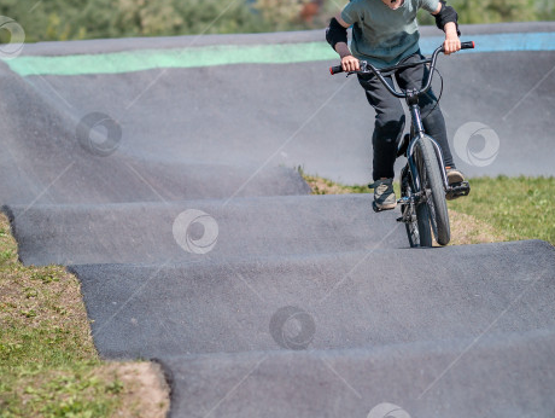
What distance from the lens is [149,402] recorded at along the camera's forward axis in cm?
474

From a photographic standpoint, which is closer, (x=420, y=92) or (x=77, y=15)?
(x=420, y=92)

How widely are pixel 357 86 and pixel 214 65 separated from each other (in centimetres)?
220

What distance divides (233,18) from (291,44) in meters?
35.2

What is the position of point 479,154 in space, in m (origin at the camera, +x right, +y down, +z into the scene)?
(2.84, -0.78, 12.86)

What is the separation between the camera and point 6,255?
27.0ft

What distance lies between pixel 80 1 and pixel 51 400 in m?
43.7

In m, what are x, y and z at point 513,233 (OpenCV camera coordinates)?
(2.29, 0.24, 8.95)

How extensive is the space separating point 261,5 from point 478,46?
35.6 m

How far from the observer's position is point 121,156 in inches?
447

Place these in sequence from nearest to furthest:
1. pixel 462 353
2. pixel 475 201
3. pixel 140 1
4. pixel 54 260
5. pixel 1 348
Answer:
pixel 462 353
pixel 1 348
pixel 54 260
pixel 475 201
pixel 140 1

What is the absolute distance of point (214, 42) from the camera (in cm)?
1402

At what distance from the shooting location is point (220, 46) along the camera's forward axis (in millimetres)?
13970

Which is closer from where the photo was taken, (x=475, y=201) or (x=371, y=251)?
(x=371, y=251)

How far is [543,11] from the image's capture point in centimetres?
4931

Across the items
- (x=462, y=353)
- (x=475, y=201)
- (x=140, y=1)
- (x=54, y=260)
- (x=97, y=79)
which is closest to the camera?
(x=462, y=353)

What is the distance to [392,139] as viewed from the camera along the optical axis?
7276 mm

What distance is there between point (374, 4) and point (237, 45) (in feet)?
24.0

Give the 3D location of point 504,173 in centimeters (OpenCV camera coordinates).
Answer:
(307, -48, 1236)

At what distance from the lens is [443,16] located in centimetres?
702

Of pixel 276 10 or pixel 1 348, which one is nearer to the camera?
pixel 1 348

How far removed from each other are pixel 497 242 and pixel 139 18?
121 feet

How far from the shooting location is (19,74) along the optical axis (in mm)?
12906
